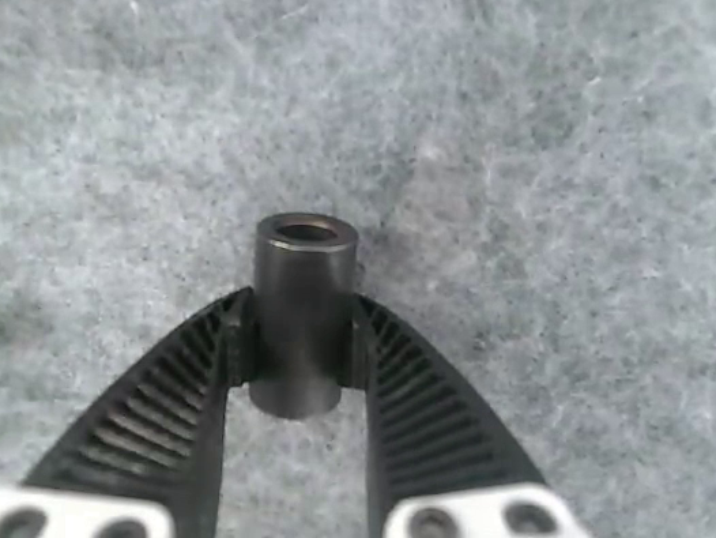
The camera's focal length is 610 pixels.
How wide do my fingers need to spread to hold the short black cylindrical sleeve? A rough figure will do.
2 centimetres
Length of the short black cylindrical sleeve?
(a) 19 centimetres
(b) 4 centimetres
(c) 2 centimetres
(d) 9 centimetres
b
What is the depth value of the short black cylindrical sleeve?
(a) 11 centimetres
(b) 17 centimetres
a
